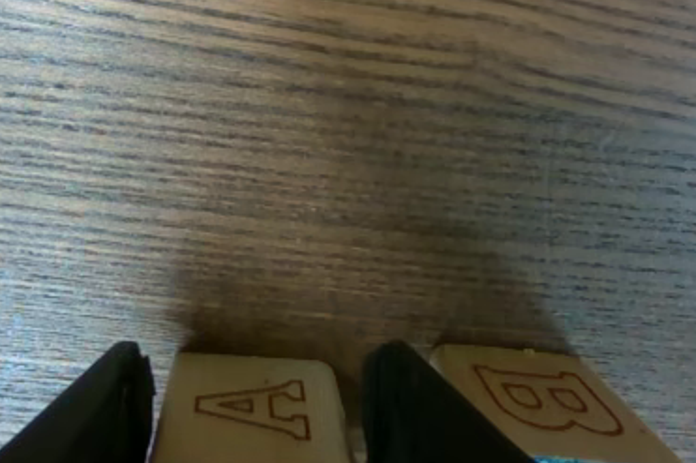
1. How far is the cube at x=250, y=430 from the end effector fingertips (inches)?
~0.4 in
